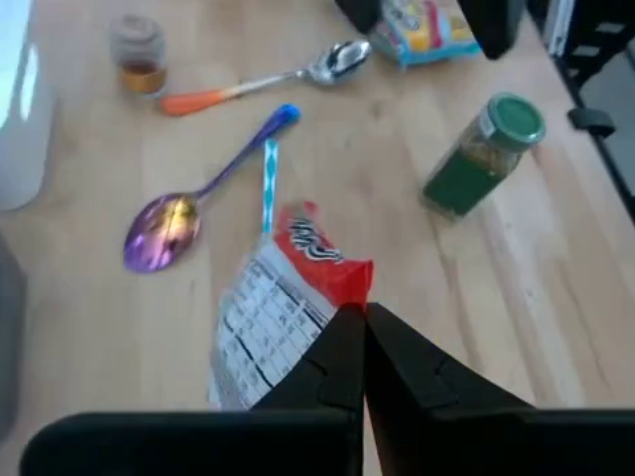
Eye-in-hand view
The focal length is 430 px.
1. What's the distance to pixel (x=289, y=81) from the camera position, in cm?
around 40.4 centimeters
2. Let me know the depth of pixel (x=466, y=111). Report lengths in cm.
around 44.5 centimeters
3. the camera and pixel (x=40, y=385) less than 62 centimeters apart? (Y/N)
Y
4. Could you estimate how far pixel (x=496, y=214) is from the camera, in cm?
around 39.3 centimeters
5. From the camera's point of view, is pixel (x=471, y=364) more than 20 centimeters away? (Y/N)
Y
